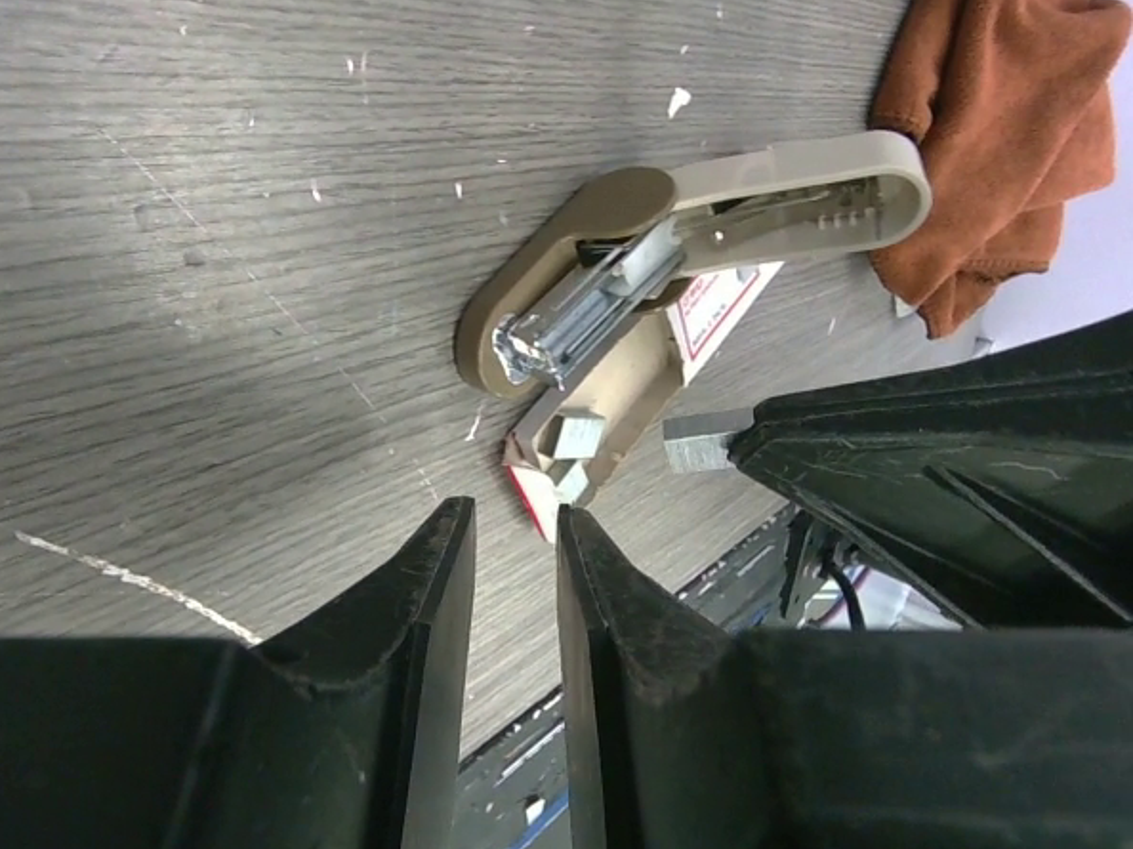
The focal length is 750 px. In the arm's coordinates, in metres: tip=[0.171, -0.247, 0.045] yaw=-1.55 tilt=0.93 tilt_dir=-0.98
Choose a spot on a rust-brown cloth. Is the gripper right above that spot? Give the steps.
Rust-brown cloth: at (1004, 54)
Where the gripper would land: (399, 461)
Gap right in the image ≈ 0.278 m
Gap up in the image ≈ 0.092 m
Image right, in the arm's axes = (cos(yaw), sin(yaw)) = (cos(-1.55), sin(-1.55)) = (0.021, -1.000)
Image up, in the arm's axes = (-sin(yaw), cos(yaw)) = (1.000, 0.021)
Move = gap right × image right + gap up × image up = 0.278 × (0.021, -1.000) + 0.092 × (1.000, 0.021) = (0.098, -0.276) m
Target = tip + move = (0.171, -0.247) + (0.098, -0.276) = (0.269, -0.523) m
Distance to move = √(0.098² + (-0.276)²) = 0.293 m
Lined up (within 0.02 m)? 0.293 ≥ 0.02, so no
